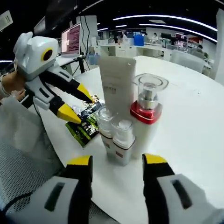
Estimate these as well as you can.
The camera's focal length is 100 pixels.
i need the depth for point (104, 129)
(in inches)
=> 6
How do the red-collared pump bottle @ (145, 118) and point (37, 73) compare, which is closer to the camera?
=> red-collared pump bottle @ (145, 118)
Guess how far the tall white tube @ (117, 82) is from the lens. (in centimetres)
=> 12
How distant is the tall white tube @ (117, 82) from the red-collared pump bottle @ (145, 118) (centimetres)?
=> 6
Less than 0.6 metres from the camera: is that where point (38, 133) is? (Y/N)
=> Y.
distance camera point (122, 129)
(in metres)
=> 0.11
